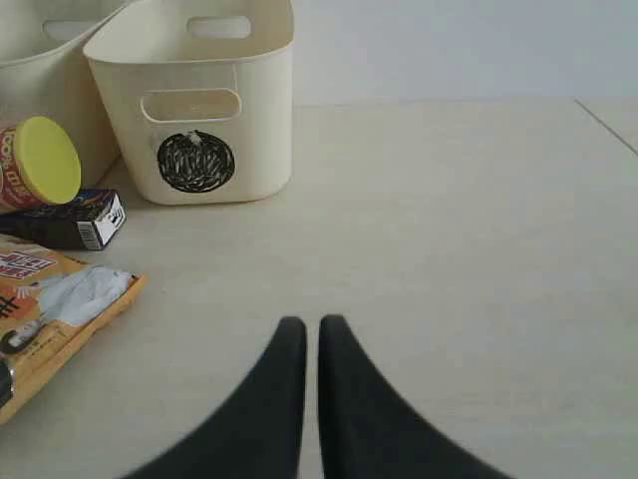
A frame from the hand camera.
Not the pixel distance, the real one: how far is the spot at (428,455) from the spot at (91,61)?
about 41.5 centimeters
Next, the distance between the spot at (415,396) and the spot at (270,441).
about 25.3 centimeters
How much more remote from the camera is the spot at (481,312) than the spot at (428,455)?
about 29.0 centimeters
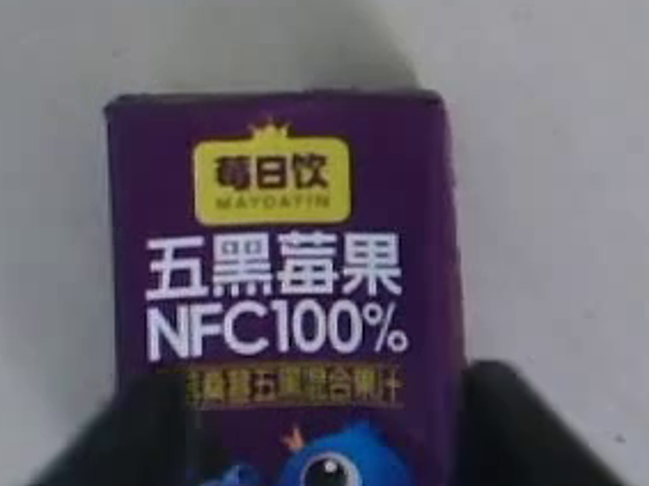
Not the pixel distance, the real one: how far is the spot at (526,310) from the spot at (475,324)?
about 0.9 centimeters
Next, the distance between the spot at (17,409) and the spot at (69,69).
about 6.1 centimeters
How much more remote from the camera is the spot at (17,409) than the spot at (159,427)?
about 10.5 centimeters
